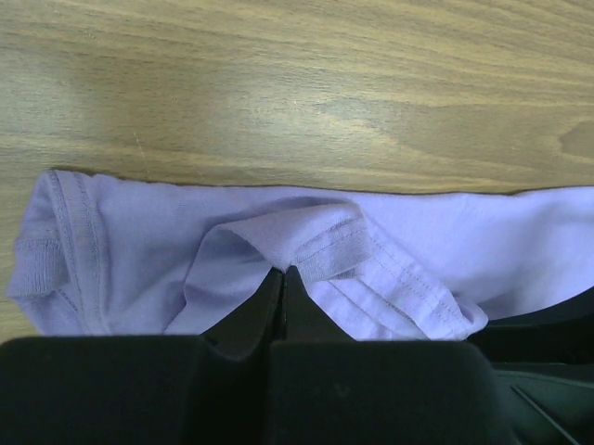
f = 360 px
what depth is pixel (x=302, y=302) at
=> Approx. 100 mm.
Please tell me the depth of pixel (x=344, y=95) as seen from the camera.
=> Approx. 172 mm.
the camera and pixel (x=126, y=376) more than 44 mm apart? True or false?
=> False.
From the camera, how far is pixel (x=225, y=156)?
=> Approx. 158 mm.
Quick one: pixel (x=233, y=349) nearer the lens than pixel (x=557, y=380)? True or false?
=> True.
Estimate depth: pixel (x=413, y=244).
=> Approx. 215 mm.
